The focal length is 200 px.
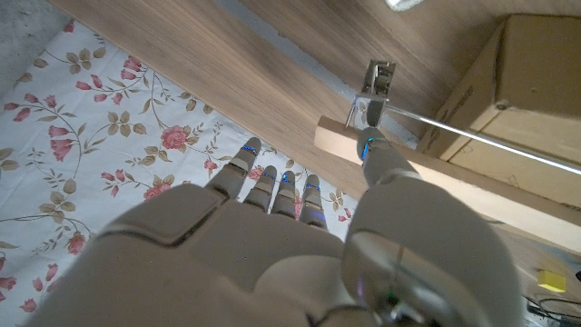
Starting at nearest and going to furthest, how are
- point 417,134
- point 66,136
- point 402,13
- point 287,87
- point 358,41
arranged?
point 402,13 → point 358,41 → point 417,134 → point 287,87 → point 66,136

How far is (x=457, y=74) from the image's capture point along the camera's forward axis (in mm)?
167

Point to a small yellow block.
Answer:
(549, 280)

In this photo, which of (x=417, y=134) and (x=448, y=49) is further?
(x=417, y=134)

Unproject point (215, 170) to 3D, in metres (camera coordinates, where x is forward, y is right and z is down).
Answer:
(0.437, -0.170, 0.000)

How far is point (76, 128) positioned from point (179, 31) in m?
0.28

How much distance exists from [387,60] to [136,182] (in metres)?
0.46

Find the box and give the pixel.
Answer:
(536, 64)

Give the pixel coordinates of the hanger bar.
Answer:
(481, 137)

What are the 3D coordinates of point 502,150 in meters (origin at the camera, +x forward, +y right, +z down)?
(0.127, 0.132, -0.012)

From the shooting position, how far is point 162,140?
0.42m

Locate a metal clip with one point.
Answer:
[377,80]

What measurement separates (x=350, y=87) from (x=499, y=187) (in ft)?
0.50

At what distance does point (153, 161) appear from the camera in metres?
0.41

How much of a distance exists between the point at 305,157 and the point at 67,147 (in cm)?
44.1

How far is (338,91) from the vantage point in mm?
237

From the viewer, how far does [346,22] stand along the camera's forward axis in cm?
17.1

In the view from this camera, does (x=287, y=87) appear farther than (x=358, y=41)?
Yes

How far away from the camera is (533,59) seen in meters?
0.11

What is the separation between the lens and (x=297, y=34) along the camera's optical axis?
0.656 feet

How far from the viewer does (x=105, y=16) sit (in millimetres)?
320
